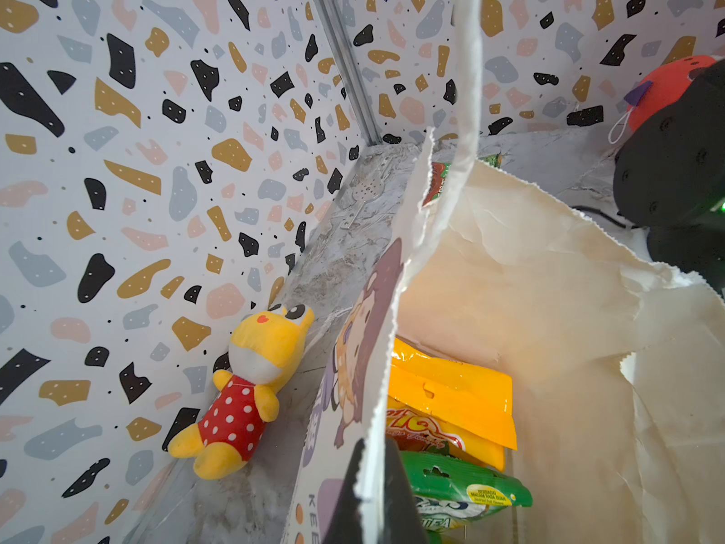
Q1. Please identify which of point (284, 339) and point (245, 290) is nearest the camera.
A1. point (284, 339)

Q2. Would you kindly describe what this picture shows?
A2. An open paper bag with colourful snack packets inside stands on a grey marbled surface, with a plush toy to its left and walls covered in a multicoloured terrazzo-like pattern behind.

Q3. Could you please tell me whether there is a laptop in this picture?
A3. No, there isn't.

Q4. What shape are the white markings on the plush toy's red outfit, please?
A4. Round dots.

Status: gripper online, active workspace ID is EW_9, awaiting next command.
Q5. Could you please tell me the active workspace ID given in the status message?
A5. EW_9

